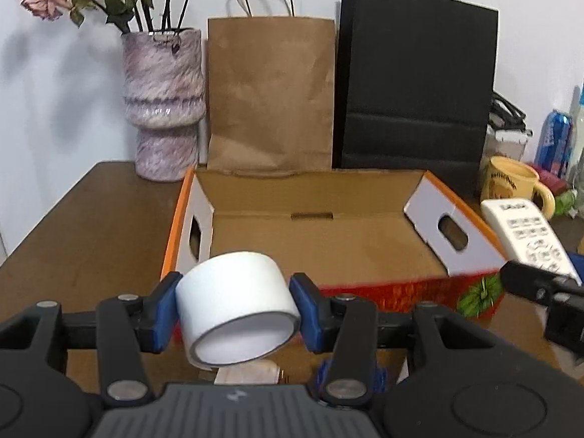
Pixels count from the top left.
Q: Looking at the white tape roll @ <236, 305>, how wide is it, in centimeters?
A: 3.8 centimeters
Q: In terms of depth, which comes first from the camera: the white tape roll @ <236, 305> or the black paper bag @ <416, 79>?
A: the white tape roll
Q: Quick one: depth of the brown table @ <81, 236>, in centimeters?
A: 45.6 centimeters
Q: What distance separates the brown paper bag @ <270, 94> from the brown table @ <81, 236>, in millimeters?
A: 355 millimeters
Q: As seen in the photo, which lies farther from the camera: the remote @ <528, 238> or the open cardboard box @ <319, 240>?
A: the open cardboard box
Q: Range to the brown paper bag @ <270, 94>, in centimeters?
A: 58.1 centimeters
